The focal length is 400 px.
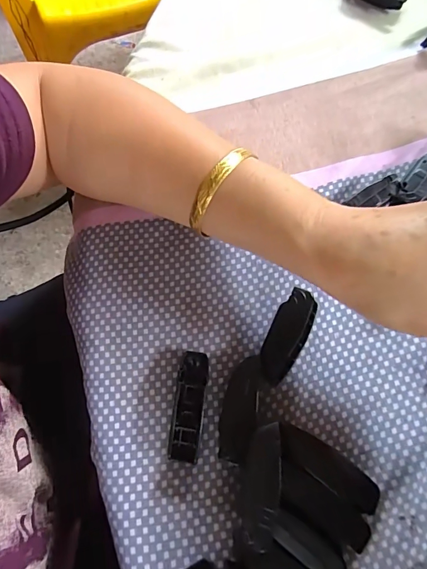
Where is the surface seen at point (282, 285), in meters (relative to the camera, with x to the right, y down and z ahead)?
(0.042, -0.003, 0.259)

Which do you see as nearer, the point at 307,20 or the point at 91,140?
the point at 91,140

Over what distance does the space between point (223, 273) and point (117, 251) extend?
71mm

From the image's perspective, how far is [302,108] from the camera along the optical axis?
0.289 meters

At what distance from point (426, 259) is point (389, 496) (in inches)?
5.62

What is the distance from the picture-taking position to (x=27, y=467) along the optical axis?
0.259 meters

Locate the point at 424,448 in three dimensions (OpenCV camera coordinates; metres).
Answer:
(0.112, 0.084, 0.242)

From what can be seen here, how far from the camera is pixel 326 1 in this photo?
32.0cm

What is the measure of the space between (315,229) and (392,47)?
0.236m

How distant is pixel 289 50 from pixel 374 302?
244 mm

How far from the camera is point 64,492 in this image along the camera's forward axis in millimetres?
377

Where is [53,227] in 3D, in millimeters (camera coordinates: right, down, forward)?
(-465, -172, 1094)

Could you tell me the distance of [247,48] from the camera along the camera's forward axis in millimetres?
304

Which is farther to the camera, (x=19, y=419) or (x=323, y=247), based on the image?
(x=19, y=419)

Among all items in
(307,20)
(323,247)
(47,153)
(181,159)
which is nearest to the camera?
(323,247)

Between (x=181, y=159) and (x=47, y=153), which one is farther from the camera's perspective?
(x=47, y=153)

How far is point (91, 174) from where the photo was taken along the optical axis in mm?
227

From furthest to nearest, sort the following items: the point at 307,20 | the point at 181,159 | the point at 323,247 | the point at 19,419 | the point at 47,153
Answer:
1. the point at 307,20
2. the point at 19,419
3. the point at 47,153
4. the point at 181,159
5. the point at 323,247

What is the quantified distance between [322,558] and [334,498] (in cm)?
2.6

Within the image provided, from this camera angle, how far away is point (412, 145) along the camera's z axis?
0.287 metres

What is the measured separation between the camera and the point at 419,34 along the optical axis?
307 mm

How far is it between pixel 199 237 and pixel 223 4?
216mm

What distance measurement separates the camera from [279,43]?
30.8 cm
